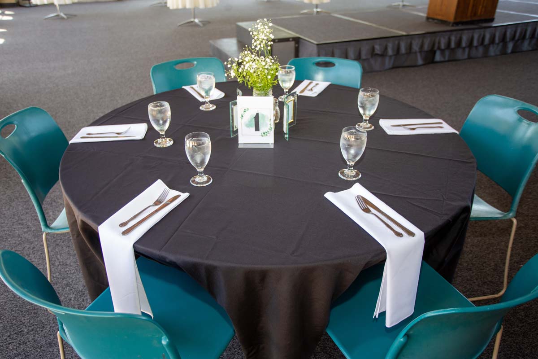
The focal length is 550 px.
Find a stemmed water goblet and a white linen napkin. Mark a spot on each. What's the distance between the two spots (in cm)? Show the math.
Stemmed water goblet: pixel (352, 151), depth ≈ 164.3 cm
White linen napkin: pixel (396, 253), depth ≈ 143.2 cm
Gap across the image ≈ 29.2 cm
Depth gap = 164.3 - 143.2 = 21.1 cm
Total distance = sqrt(gap across the image^2 + depth gap^2) = sqrt(29.2^2 + 21.1^2) = 36.0 cm
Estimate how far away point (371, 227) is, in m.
1.486
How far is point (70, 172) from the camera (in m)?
1.742
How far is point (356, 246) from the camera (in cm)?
143.4
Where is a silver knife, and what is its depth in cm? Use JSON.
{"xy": [150, 215], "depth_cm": 153.4}
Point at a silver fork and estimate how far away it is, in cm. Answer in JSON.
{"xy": [379, 218], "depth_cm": 152.6}
